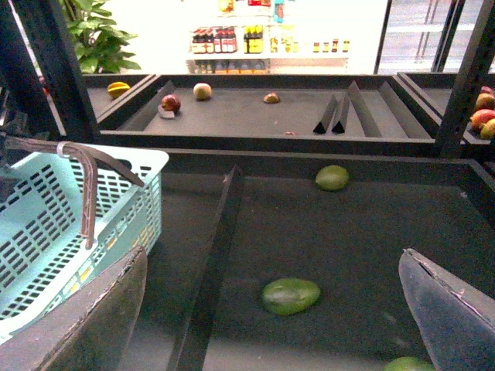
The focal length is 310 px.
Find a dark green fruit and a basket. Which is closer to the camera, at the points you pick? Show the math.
Dark green fruit: pixel (291, 295), depth ≈ 51.4 cm
Basket: pixel (46, 233), depth ≈ 64.3 cm
Compare the depths: 51.4 < 64.3
Closer: dark green fruit
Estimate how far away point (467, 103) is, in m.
0.771
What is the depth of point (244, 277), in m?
0.599
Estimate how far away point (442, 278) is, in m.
0.082
